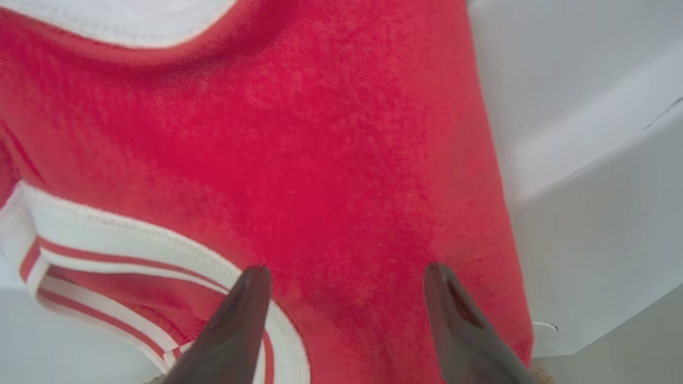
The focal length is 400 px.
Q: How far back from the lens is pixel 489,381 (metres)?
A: 0.068
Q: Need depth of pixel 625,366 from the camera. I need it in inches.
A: 16.5
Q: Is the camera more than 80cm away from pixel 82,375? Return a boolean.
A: false
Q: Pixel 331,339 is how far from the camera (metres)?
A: 0.151
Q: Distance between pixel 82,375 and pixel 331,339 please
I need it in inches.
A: 12.2
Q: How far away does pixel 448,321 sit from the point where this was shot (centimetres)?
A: 8.3
